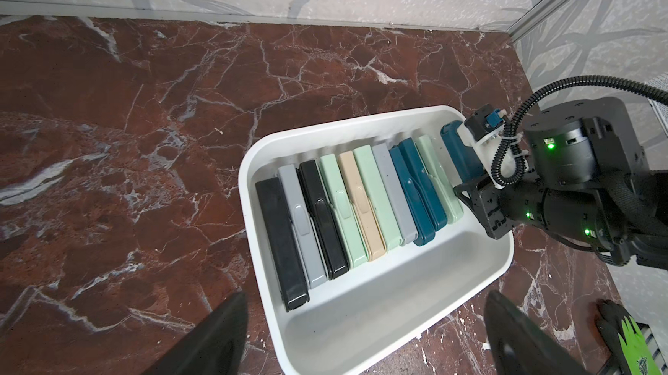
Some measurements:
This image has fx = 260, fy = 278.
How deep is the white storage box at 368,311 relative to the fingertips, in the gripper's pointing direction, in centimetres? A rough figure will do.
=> 15 centimetres
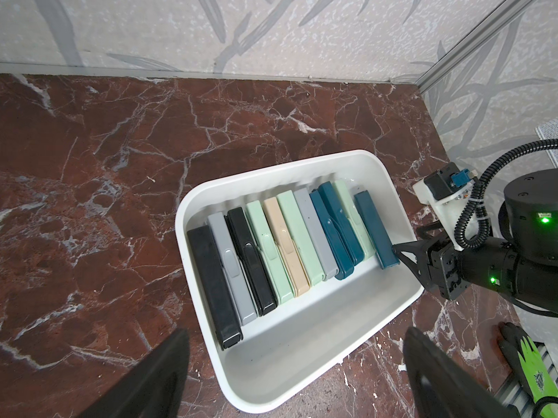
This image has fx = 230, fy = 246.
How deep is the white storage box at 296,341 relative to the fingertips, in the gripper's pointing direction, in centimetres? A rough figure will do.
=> 15 centimetres
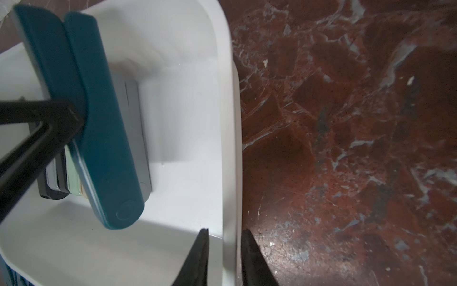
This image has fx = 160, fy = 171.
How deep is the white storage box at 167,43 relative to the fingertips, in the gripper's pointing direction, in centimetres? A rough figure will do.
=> 11 centimetres
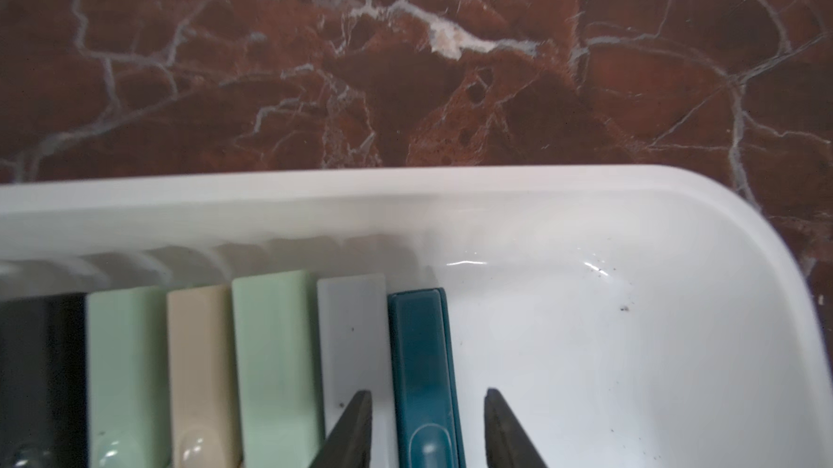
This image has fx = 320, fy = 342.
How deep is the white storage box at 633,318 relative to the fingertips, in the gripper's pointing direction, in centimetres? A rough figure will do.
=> 6 centimetres
